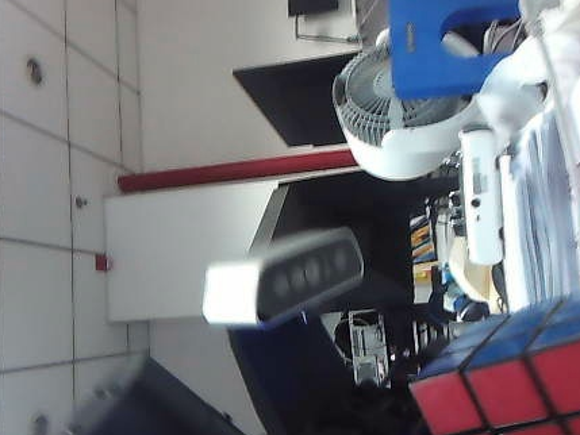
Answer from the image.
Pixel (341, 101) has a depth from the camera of 99.6 cm.
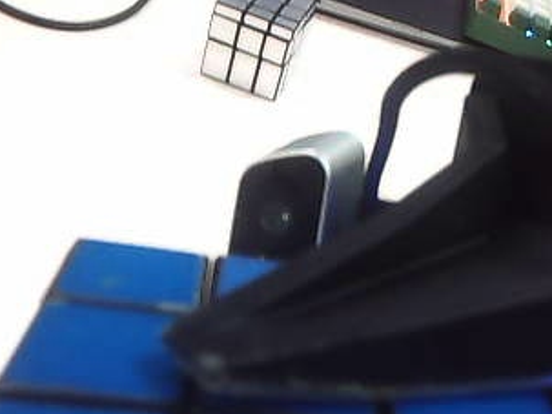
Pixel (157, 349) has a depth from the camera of 9.2 cm.
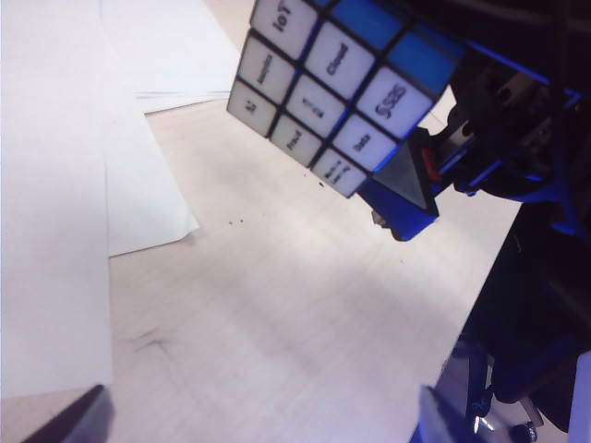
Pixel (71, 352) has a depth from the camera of 18.4 cm.
